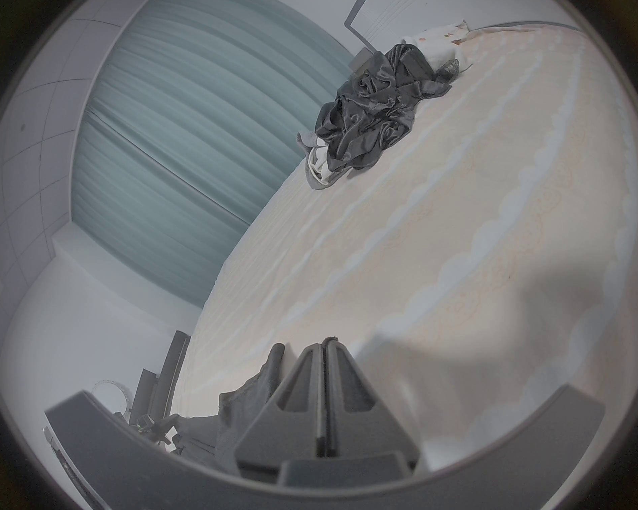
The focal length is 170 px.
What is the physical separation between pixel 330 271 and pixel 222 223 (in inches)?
68.10

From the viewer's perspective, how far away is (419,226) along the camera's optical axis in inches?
4.95

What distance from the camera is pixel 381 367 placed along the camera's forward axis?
93 millimetres

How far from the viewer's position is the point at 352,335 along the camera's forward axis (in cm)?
12.2

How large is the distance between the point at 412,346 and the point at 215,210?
181.4 cm

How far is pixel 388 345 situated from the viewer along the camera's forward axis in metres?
0.098

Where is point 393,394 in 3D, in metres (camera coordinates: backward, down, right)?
(-0.078, 0.079, 0.042)

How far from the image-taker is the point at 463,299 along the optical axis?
7.7 centimetres

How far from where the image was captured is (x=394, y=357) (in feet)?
0.297

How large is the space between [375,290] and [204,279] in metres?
2.368

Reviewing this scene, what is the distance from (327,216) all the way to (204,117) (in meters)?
1.596

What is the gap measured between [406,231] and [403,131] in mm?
196

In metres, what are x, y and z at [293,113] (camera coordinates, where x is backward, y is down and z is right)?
(-1.140, -1.128, -0.201)

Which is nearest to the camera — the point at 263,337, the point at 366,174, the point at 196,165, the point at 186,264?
the point at 263,337

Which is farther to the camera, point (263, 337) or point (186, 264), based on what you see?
point (186, 264)

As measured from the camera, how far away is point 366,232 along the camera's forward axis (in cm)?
17.5

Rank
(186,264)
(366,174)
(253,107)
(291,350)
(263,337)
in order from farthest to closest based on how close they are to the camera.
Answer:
(186,264), (253,107), (366,174), (263,337), (291,350)

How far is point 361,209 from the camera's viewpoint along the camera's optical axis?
0.203 m

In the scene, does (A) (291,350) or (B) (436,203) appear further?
(A) (291,350)

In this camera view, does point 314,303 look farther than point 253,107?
No

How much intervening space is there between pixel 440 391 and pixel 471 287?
5.8 centimetres

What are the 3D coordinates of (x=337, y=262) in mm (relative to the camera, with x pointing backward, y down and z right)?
(-185, 8, 20)

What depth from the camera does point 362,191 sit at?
0.226 meters
